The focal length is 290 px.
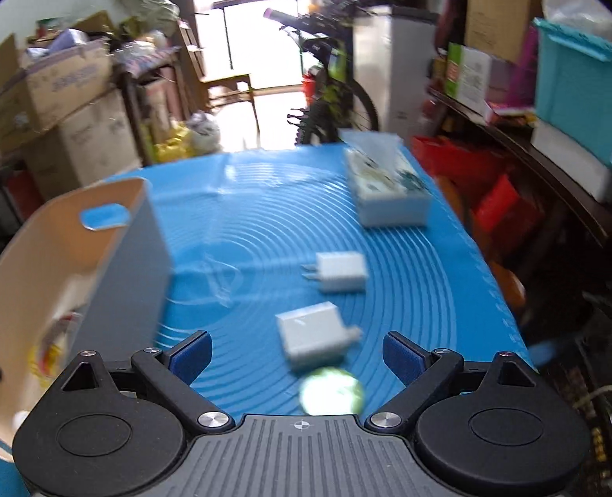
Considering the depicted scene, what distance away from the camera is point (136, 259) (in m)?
0.229

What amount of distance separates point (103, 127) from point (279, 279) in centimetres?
101.3

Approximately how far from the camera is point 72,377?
6.0 cm

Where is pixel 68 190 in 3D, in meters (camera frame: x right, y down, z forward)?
(-0.820, -0.220, 0.757)

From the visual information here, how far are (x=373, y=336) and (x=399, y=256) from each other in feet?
0.367

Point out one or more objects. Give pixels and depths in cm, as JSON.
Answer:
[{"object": "bin", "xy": [87, 250], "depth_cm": 32.3}, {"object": "tissue box", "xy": [385, 188], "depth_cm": 34.3}, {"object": "blue mat", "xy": [244, 236], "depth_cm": 37.1}]

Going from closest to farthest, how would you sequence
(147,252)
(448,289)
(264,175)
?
(147,252), (448,289), (264,175)

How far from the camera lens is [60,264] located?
30.3cm

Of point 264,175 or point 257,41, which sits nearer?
point 264,175

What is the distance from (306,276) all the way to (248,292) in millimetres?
64

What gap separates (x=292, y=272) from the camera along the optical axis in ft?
1.048

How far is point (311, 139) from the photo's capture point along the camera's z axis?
626 millimetres

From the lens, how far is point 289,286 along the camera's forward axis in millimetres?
305

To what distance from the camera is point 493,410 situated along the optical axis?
5.1 cm

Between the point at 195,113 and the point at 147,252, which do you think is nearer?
the point at 147,252

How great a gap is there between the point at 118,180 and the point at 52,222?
132mm

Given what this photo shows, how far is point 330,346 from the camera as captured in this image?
22.4 centimetres

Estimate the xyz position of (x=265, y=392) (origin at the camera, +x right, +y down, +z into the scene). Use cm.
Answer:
(-3.4, 11.9, 22.2)
